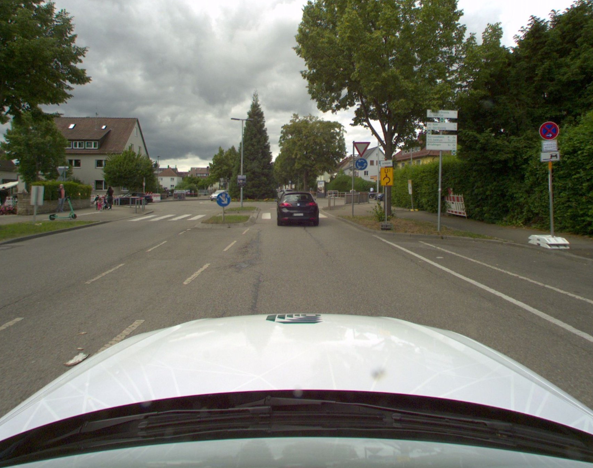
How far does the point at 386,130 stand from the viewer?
13468mm

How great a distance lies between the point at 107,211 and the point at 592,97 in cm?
2593

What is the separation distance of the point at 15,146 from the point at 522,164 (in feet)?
157

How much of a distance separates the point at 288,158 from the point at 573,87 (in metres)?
50.3

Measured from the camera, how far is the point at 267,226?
13474mm

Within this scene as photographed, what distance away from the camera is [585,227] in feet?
31.3

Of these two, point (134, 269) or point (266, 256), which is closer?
point (134, 269)

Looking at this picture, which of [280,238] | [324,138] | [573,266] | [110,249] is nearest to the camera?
[573,266]

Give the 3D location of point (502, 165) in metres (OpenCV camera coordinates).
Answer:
(7.35, -2.44, 11.92)

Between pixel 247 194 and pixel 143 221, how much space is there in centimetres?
2047

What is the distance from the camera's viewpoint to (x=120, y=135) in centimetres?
4801

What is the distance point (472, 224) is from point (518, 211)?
168 cm

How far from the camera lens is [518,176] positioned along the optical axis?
1165cm

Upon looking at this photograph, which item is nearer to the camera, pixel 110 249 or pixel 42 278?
pixel 42 278

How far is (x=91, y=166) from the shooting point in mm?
46135

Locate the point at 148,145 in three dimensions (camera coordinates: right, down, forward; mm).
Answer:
(-25266, -14900, 54670)

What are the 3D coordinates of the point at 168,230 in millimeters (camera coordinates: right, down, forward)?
(-4830, -161, 12512)

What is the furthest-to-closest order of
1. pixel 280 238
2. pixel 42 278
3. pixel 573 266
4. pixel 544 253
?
pixel 280 238, pixel 544 253, pixel 573 266, pixel 42 278

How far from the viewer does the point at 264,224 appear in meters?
14.3

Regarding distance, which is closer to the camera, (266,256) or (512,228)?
(266,256)

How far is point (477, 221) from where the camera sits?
44.6 feet

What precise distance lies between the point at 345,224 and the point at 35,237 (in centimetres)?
1108

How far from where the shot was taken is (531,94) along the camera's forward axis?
37.5 feet
